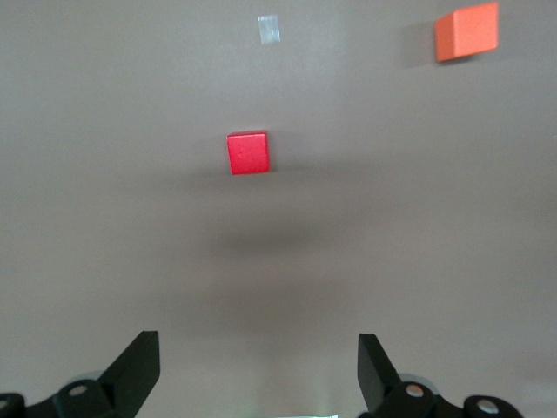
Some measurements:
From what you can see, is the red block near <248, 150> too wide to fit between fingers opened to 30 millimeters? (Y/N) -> Y
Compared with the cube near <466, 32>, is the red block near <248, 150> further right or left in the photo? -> left
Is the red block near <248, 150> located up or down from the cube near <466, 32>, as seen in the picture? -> down
